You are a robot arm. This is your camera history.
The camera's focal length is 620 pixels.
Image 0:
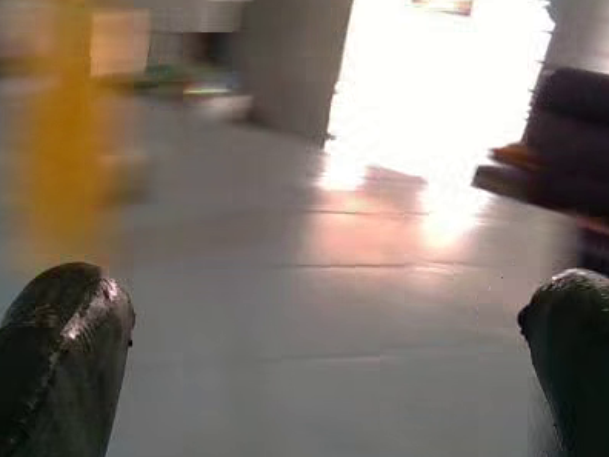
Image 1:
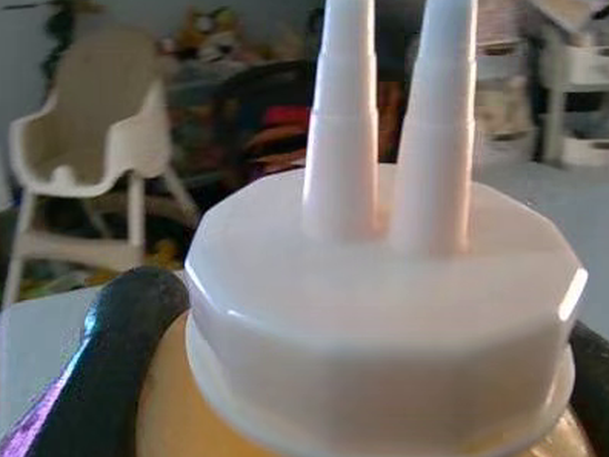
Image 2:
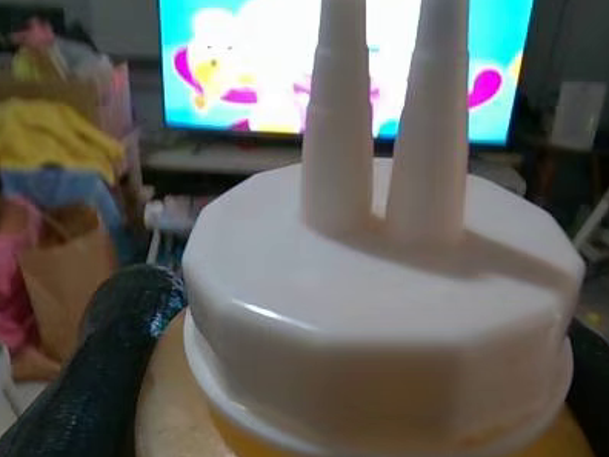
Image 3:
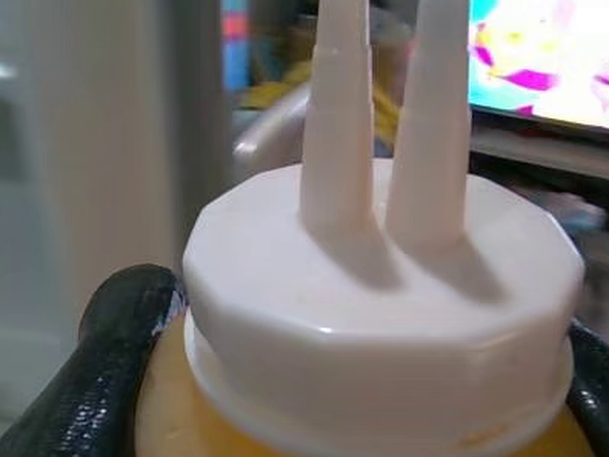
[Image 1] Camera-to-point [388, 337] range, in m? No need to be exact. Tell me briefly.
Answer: I'd say 0.06 m.
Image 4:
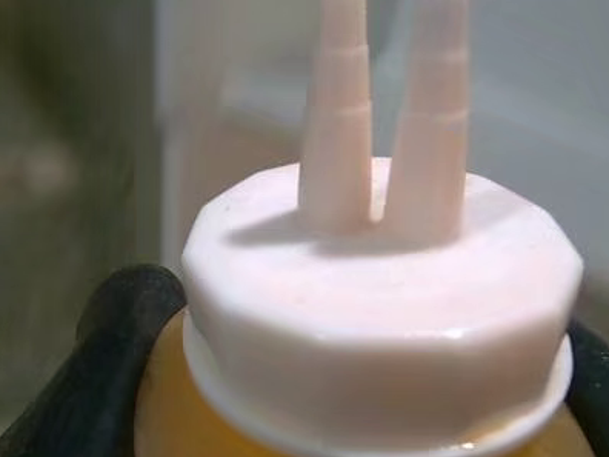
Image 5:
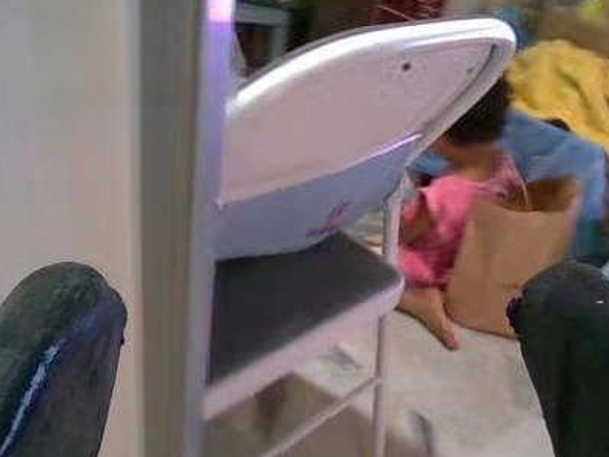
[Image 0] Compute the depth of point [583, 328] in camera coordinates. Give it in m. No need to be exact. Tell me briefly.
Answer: It's about 0.09 m away.
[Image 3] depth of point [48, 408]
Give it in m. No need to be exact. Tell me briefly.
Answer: 0.06 m.
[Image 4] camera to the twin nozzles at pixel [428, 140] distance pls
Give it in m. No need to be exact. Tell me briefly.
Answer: Estimated at 0.06 m.
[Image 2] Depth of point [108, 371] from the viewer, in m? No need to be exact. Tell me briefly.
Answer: Estimated at 0.06 m.
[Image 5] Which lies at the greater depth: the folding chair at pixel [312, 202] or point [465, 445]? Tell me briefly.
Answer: It would be point [465, 445].
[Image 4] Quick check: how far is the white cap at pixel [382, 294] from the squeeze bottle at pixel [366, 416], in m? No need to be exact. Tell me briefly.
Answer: Straight line: 0.01 m.
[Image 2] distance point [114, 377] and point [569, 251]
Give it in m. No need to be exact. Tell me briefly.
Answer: I get 0.05 m.
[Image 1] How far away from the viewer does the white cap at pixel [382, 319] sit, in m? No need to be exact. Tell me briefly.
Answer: It's about 0.06 m away.
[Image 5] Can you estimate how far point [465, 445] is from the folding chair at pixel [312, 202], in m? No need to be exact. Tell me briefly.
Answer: That's roughly 0.62 m.
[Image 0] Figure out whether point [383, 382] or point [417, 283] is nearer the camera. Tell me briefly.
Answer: I'd say point [383, 382].
